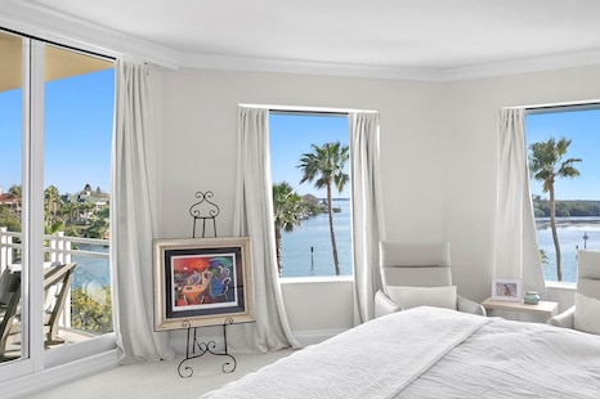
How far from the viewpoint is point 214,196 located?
496cm

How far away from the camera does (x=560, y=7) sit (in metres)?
3.53

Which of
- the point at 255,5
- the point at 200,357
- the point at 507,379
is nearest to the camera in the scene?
the point at 507,379

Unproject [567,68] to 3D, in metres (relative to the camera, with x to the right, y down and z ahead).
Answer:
(2.37, -1.16, 4.74)

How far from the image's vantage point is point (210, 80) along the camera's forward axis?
4934 millimetres

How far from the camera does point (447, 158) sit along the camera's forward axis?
5389mm

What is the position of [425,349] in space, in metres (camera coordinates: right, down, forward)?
(0.53, 0.64, 2.29)

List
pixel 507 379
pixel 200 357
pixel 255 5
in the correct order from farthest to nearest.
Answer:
1. pixel 200 357
2. pixel 255 5
3. pixel 507 379

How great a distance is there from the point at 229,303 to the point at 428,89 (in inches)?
111

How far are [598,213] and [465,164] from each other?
127 cm

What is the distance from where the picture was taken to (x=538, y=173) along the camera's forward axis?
509 centimetres

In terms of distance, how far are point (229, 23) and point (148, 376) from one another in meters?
2.68

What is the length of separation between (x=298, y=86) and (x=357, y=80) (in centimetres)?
59

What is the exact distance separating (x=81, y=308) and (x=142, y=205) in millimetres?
912

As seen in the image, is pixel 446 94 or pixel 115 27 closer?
pixel 115 27

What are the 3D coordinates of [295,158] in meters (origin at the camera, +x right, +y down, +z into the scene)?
(-0.04, -0.40, 5.37)

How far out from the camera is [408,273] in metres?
4.76

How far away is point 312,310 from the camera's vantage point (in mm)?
5197

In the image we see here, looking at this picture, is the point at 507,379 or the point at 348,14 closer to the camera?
the point at 507,379

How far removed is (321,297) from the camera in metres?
5.23

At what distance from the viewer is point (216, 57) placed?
487cm

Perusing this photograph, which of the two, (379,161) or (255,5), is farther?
(379,161)

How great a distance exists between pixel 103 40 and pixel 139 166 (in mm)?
1002
